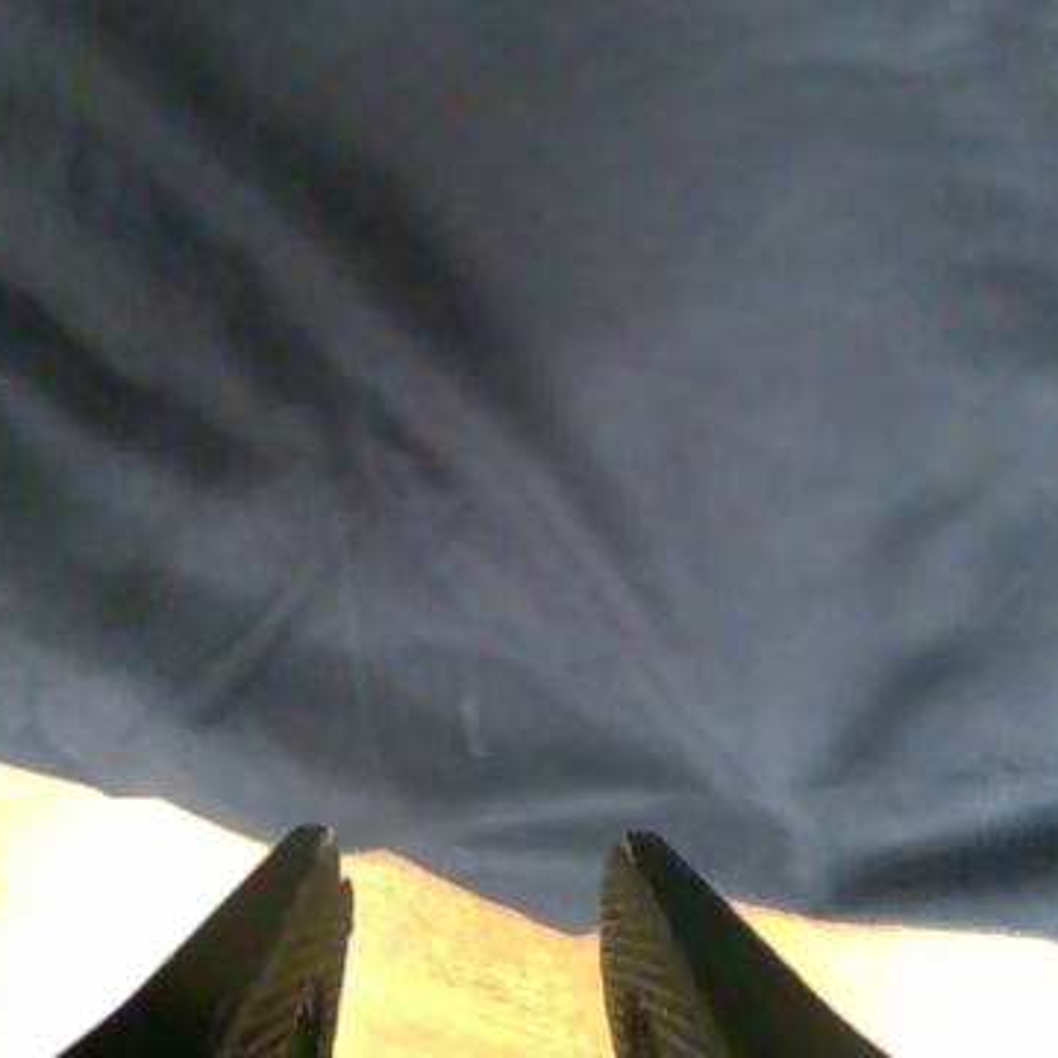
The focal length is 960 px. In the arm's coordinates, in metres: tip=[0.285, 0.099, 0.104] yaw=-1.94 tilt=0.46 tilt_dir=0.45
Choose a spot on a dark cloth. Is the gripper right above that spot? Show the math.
Dark cloth: pixel (489, 430)
Spot straight below the gripper: (658, 631)
Gap right in the image ~ -0.037 m
Gap up in the image ~ 0.041 m
Image right, in the arm's axes = (cos(yaw), sin(yaw)) = (cos(-1.94), sin(-1.94)) = (-0.361, -0.933)
Image up, in the arm's axes = (-sin(yaw), cos(yaw)) = (0.933, -0.361)
Move = gap right * image right + gap up * image up = -0.037 * (-0.361, -0.933) + 0.041 * (0.933, -0.361) = (0.052, 0.020) m
Goal = tip + move = (0.285, 0.099) + (0.052, 0.020) = (0.337, 0.119) m
Length of the move = sqrt(0.052**2 + 0.020**2) = 0.056 m
Lined up (within 0.02 m)? 0.056 >= 0.02, so no
